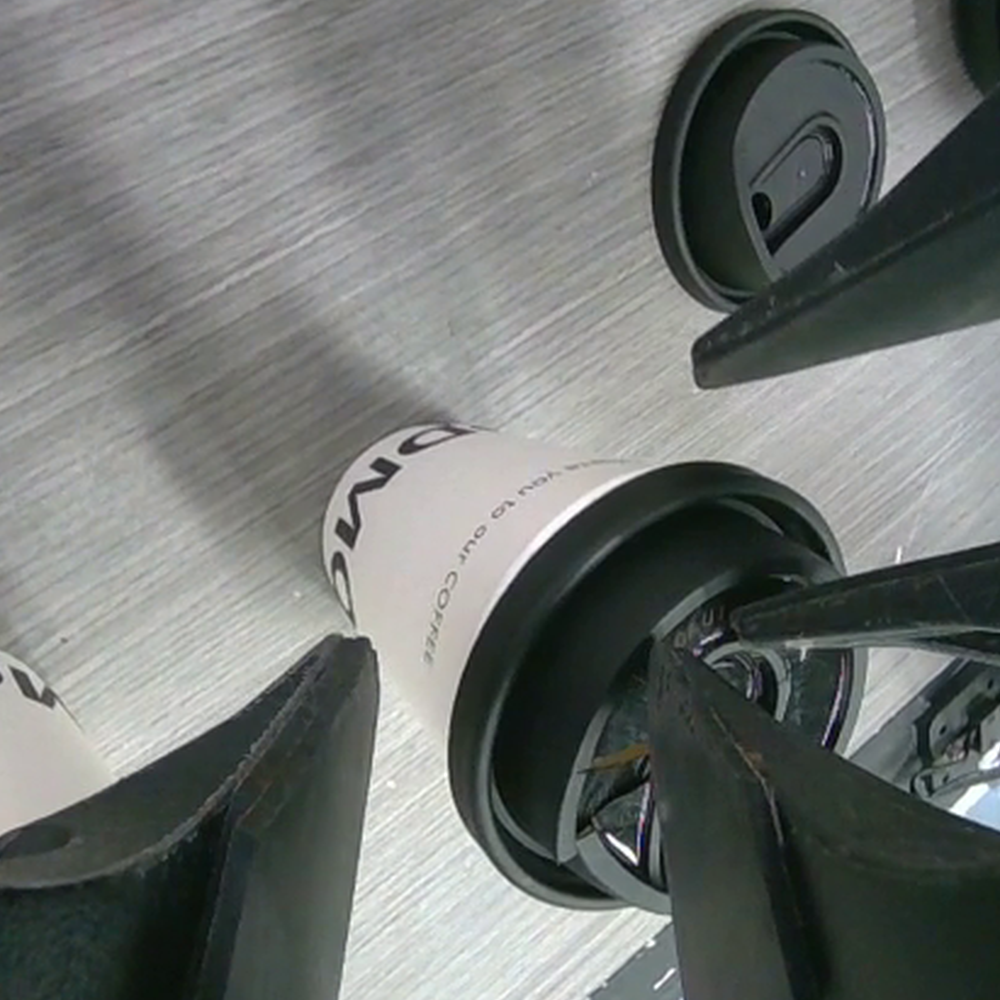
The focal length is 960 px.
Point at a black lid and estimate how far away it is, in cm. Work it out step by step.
Pixel: (767, 156)
Edges: (656, 220), (864, 69)
Apparent size = sqrt((864 - 656)^2 + (220 - 69)^2) = 257 px
Physical size: about 7.7 cm
Depth = focal length * physical size / apparent size = 960 * 7.7 / 257 = 28.8 cm
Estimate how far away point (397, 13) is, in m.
0.22
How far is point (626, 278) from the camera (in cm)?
28.4
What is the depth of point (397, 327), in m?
0.25
